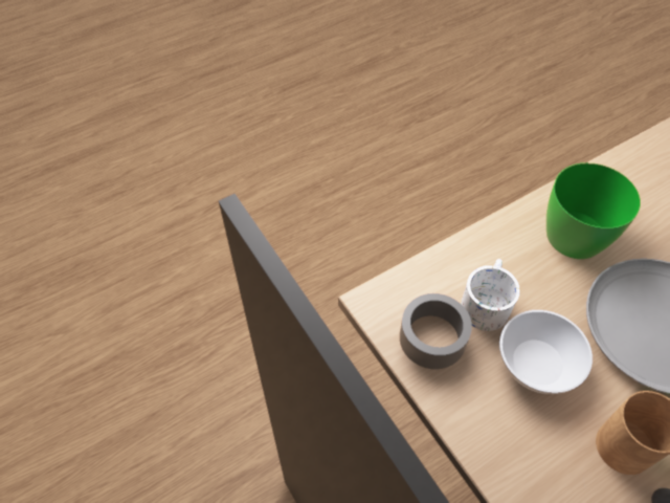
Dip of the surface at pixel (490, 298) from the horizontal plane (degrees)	0
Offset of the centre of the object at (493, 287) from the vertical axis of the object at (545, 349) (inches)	4.4
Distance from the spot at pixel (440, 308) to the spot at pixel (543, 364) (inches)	6.6
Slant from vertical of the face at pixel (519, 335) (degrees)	43
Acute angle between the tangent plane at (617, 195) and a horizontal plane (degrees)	84
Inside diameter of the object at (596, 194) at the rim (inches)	5.0
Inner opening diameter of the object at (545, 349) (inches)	4.8
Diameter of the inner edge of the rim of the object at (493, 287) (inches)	2.7
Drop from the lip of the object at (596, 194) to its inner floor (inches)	4.1
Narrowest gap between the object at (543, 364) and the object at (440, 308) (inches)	1.7
